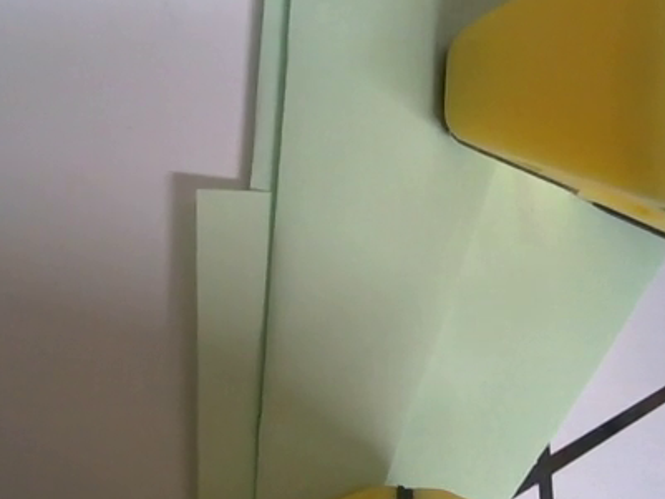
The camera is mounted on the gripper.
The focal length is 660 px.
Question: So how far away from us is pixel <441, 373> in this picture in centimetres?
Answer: 10.1 centimeters

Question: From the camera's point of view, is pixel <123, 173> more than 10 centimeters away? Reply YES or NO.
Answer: NO

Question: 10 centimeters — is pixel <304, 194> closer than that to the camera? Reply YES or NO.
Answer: YES

